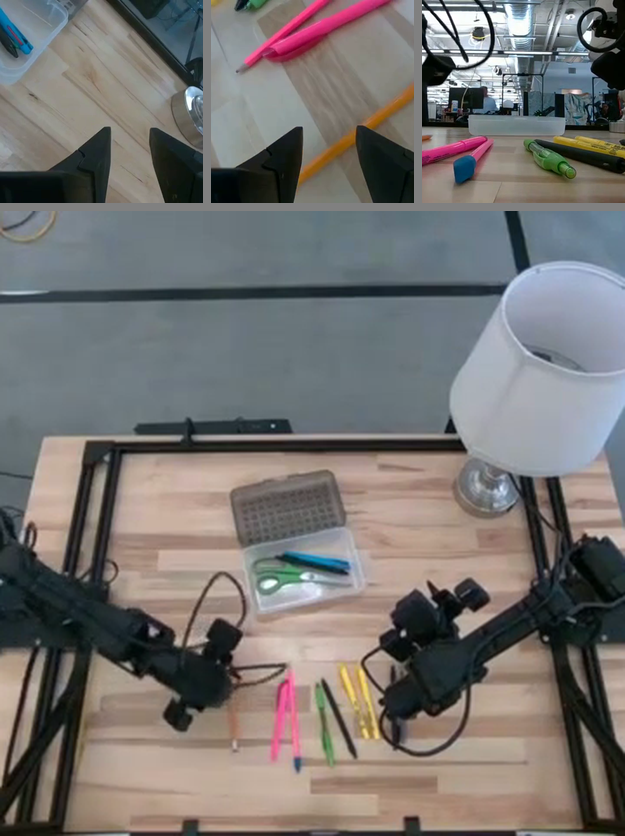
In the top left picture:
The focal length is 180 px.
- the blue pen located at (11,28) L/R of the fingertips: Left.
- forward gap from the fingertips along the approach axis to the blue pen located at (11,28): 128 mm.
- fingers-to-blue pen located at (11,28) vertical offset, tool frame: Up 63 mm.
